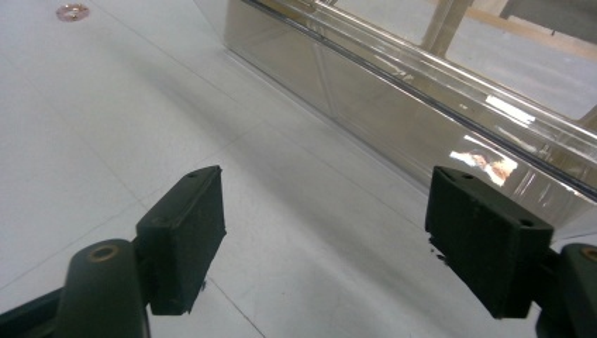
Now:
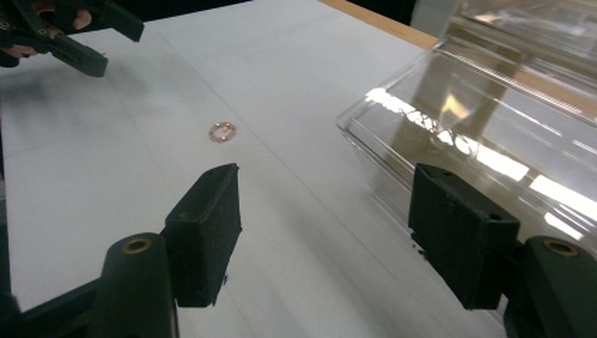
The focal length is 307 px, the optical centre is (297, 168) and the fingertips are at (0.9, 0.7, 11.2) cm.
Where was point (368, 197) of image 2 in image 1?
[221, 53]
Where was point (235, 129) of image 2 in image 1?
[87, 10]
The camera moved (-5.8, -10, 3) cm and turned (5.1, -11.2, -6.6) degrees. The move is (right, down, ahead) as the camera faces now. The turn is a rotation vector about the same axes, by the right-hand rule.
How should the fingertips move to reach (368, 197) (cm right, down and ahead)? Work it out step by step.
Same point in image 1: (221, 53)
Lens distortion: small
Without the rotation = (221, 53) rotated by (-5.1, 11.2, 6.6) degrees = (295, 81)
Shift in y = 81 - 197 = -116 px
Pixels from centre = 81 - 168 = -87 px
Depth = (focal length * move down - pixels from centre * move ahead) / shift = (307 * (-10) - (-87) * 3) / (-116) = (-3070 - (-261)) / (-116) = -2809 / (-116) = 24.2 cm
Right of the camera = (x - centre x) * depth / focal length = (368 - 297) * 24.2 / 307 = 5.6 cm
Down from the camera = (y - centre y) * depth / focal length = (197 - 168) * 24.2 / 307 = 2.3 cm
From the fingertips = (right, down, depth) - fingertips = (5.6, 2.3, 24.2) - (0.9, 0.7, 11.2) = (4.7, 1.6, 13.0) cm
If I closed now, would that point be between the fingertips? no
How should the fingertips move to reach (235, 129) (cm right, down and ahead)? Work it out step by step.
Same point in image 1: (87, 10)
Lens distortion: small
Without the rotation = (87, 10) rotated by (-5.1, 11.2, 6.6) degrees = (186, 40)
Shift in y = 40 - 129 = -89 px
Pixels from centre = 40 - 168 = -128 px
Depth = (focal length * move down - pixels from centre * move ahead) / shift = (307 * (-10) - (-128) * 3) / (-89) = (-3070 - (-384)) / (-89) = -2686 / (-89) = 30.2 cm
Right of the camera = (x - centre x) * depth / focal length = (235 - 297) * 30.2 / 307 = -6.1 cm
Down from the camera = (y - centre y) * depth / focal length = (129 - 168) * 30.2 / 307 = -3.8 cm
From the fingertips = (right, down, depth) - fingertips = (-6.1, -3.8, 30.2) - (0.9, 0.7, 11.2) = (-7.0, -4.5, 19.0) cm
If I closed now, would that point be between the fingertips? no
